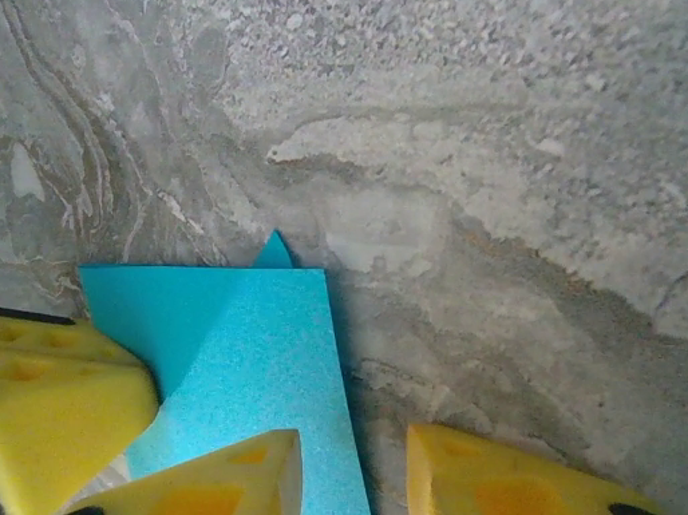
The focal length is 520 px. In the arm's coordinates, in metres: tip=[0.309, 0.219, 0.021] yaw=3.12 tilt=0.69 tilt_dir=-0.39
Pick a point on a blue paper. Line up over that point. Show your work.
Blue paper: at (245, 333)
Spot straight below the gripper: (377, 434)
Gap right in the picture: about -0.031 m
Gap up in the picture: about 0.014 m
Picture right, in the arm's axes = (cos(yaw), sin(yaw)) = (cos(3.12), sin(3.12)) = (-1.000, 0.022)
Picture up, in the arm's axes = (-sin(yaw), cos(yaw)) = (-0.022, -1.000)
Move = gap right * picture right + gap up * picture up = -0.031 * (-1.000, 0.022) + 0.014 * (-0.022, -1.000) = (0.031, -0.015) m
Target = tip + move = (0.309, 0.219) + (0.031, -0.015) = (0.340, 0.204) m
Distance to move = sqrt(0.031^2 + (-0.015)^2) = 0.034 m
Lined up to begin with (within 0.02 m)? 0.034 >= 0.02, so no
